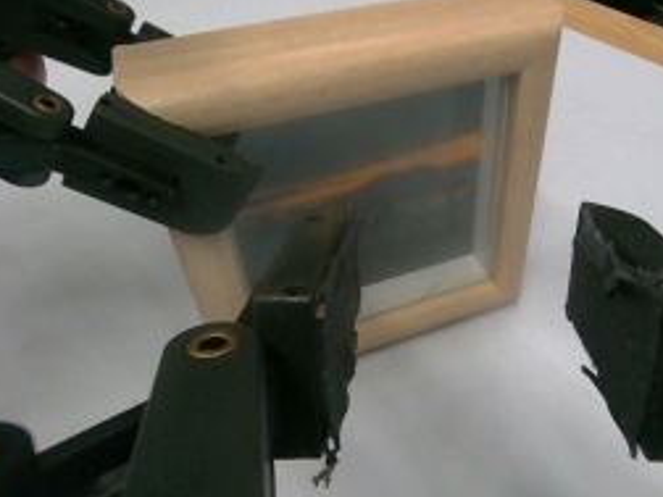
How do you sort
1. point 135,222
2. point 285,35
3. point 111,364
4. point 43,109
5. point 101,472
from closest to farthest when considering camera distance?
1. point 101,472
2. point 43,109
3. point 285,35
4. point 111,364
5. point 135,222

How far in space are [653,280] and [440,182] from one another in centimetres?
11.6

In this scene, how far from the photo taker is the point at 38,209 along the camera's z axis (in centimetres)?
29.3

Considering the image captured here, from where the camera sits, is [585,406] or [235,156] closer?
[235,156]

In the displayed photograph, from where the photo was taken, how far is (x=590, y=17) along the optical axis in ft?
1.44

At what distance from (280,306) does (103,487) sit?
0.03m

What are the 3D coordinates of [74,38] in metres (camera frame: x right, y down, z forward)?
(-0.068, -0.057, 0.162)

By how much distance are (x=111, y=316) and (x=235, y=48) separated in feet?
0.47

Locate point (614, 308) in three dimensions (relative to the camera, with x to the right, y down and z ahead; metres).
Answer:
(0.042, 0.009, 0.080)

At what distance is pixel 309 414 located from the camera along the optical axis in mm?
76

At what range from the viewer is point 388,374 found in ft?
0.71

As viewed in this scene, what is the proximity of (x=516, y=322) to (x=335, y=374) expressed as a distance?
164 mm

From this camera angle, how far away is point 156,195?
0.14m

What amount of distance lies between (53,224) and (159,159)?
177 mm

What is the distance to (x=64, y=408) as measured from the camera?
22.0 centimetres

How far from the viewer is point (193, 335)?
7.4 centimetres

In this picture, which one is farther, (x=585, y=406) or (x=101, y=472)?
(x=585, y=406)

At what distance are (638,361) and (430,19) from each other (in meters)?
0.11

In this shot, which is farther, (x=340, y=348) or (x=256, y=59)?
(x=256, y=59)

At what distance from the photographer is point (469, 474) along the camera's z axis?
0.616 feet

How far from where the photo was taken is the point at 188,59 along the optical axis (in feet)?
0.47

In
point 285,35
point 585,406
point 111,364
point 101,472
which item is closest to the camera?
point 101,472

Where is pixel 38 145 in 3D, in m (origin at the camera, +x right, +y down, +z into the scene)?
(-0.058, -0.021, 0.123)
